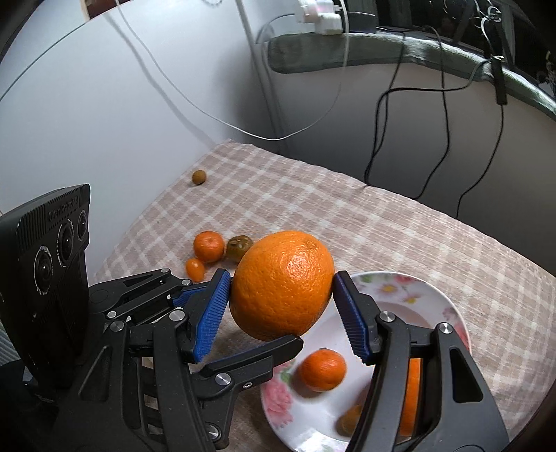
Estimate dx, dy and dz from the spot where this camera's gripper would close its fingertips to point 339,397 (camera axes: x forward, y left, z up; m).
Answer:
(0.002, -0.050, -0.116)

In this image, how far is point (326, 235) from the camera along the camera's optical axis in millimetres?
246

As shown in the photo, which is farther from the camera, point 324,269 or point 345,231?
point 345,231

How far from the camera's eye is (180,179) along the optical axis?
1.290ft

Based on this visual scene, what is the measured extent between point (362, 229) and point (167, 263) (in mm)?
263

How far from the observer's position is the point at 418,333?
6.5 centimetres

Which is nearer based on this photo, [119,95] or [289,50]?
[119,95]

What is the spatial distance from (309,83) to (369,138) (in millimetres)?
163

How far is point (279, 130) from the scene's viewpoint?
0.54 m

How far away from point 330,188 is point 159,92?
0.34m

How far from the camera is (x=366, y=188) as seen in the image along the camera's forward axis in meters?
0.28

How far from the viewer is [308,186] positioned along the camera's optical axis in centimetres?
29.9

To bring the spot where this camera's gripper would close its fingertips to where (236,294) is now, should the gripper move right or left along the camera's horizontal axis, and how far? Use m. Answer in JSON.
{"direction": "left", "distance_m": 0.024}

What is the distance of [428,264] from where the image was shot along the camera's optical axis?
0.19 m

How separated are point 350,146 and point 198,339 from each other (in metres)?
0.44

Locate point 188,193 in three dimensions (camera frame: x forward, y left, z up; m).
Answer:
(0.360, 0.165, 0.047)

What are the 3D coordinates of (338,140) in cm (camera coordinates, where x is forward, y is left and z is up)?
(42.9, -12.6, 17.1)

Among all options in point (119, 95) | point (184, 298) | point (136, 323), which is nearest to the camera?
point (136, 323)

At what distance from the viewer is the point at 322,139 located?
458 mm

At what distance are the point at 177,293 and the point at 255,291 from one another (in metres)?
0.07

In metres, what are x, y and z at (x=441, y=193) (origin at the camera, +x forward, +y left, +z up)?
(0.326, -0.312, 0.050)

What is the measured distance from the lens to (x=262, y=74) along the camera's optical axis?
0.42 metres

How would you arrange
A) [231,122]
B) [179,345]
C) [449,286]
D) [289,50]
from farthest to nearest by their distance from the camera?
[231,122]
[289,50]
[449,286]
[179,345]

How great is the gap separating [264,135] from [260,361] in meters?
0.54

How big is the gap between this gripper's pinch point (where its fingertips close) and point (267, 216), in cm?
16.2

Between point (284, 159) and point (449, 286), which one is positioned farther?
point (284, 159)

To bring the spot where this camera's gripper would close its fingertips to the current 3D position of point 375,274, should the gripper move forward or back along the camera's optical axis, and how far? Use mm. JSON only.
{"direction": "forward", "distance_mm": 41}
